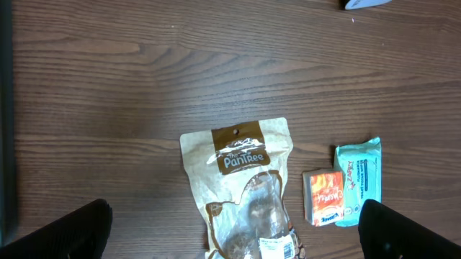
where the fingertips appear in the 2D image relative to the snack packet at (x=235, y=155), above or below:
below
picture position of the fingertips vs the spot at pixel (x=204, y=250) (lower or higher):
higher
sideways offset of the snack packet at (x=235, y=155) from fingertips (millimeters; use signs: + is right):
7
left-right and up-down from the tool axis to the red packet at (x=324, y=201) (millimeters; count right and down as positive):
[134, 166]
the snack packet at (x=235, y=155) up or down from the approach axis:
down
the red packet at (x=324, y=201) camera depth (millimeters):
334
